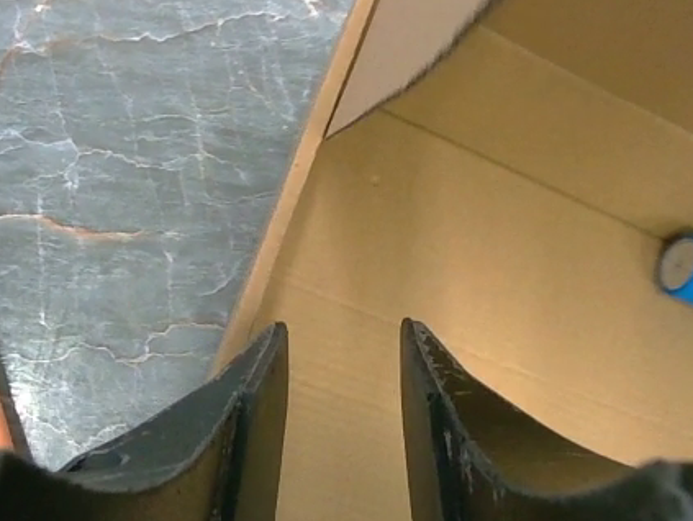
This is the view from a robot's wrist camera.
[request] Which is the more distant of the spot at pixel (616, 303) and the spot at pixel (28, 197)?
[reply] The spot at pixel (616, 303) is the farther one.
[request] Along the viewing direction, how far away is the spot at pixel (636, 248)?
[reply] Looks like 27.9 centimeters.
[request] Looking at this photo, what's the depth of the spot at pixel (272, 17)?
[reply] I'd say 25.3 centimeters.
